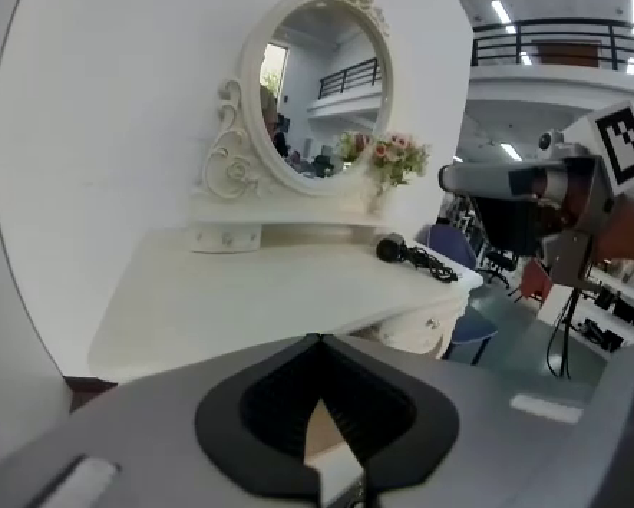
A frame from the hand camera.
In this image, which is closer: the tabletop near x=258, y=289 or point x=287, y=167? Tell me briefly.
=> The tabletop near x=258, y=289, by the look of it.
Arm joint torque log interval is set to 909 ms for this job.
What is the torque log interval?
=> 909 ms
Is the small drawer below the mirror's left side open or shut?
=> It is shut.
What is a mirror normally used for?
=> Seeing your own reflection.
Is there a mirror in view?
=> Yes, there is a mirror with an ornate white frame.
